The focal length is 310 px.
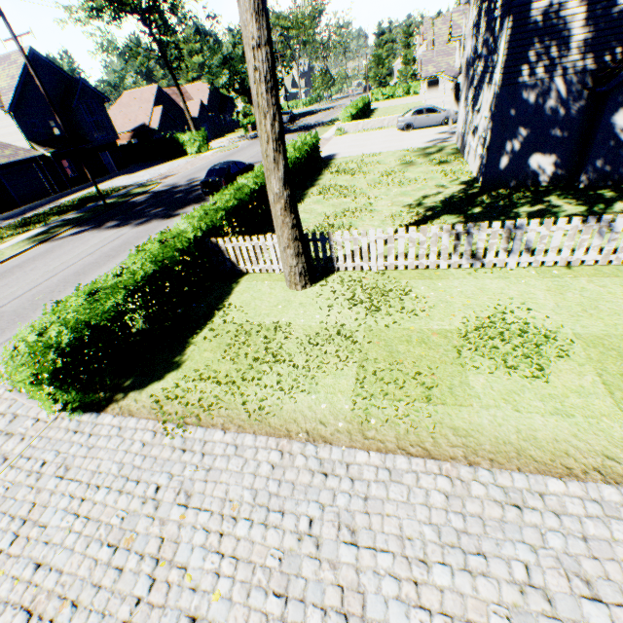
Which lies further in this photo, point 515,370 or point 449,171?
point 449,171

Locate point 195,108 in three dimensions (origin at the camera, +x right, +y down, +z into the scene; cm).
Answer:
(-1818, -3172, 4869)

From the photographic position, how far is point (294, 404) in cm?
576

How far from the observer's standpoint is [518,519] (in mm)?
3826

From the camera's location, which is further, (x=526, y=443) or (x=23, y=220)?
(x=23, y=220)

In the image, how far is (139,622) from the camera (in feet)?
11.9

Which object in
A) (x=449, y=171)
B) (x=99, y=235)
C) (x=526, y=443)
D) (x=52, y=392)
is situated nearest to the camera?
(x=526, y=443)

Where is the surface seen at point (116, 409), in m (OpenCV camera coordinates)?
(-4.00, 2.00, 6.38)

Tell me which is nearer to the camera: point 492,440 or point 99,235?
point 492,440

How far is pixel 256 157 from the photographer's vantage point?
28906 mm

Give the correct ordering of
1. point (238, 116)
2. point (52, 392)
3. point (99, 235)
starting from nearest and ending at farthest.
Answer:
point (52, 392) → point (99, 235) → point (238, 116)

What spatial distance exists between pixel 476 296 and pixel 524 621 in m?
5.79

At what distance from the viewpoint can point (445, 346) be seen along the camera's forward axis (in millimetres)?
6309

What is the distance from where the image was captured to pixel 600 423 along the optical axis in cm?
458

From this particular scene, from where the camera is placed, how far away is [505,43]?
33.4 feet

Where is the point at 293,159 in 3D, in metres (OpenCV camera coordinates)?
(-1.05, -8.84, 18.08)

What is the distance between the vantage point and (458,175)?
14.9 meters

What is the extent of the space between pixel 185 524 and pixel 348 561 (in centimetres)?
231

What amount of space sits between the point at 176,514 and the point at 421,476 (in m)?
3.58

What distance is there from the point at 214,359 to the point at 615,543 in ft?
22.5

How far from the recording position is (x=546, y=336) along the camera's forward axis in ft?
19.7

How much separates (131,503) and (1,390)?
5.43 meters

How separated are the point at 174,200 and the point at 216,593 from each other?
840 inches
